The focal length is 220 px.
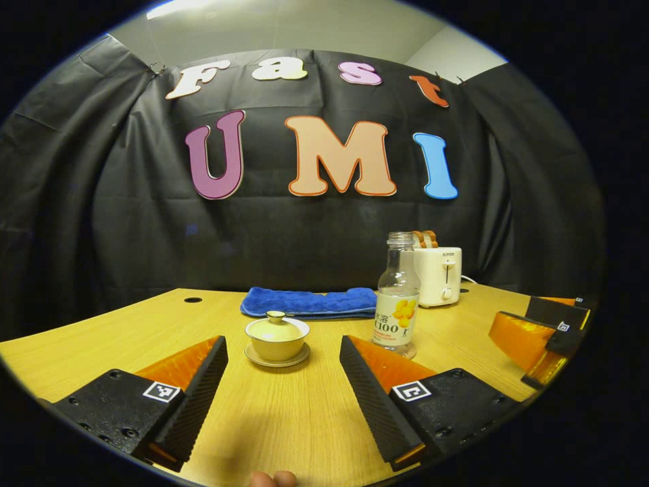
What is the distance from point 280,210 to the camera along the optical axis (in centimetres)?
64.3

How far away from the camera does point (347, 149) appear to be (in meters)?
0.639

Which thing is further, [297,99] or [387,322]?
[297,99]

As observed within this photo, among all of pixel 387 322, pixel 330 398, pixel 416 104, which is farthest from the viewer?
pixel 416 104

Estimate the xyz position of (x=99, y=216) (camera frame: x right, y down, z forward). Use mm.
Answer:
(-809, -125, 461)

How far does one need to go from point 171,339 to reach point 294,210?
0.512 m

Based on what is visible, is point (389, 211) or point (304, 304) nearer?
point (304, 304)

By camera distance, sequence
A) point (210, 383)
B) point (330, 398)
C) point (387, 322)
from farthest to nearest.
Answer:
point (387, 322), point (330, 398), point (210, 383)

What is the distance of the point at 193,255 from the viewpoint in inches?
24.77

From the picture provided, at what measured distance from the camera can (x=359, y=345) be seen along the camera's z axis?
131 mm

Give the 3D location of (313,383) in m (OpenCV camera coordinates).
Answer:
(-0.004, 0.190, 0.209)

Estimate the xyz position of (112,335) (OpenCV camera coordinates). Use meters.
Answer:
(-0.363, 0.190, 0.206)

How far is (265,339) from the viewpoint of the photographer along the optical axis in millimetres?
233

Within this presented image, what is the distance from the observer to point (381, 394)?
0.237ft

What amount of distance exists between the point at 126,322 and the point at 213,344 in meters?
0.381

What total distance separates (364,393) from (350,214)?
0.608 m

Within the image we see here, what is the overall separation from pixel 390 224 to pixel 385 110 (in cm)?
50.1

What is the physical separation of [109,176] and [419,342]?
1093mm

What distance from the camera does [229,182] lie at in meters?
0.576

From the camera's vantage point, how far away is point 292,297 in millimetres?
519

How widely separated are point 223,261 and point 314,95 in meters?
0.764

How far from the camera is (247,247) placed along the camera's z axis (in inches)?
25.47

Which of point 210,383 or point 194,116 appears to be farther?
point 194,116
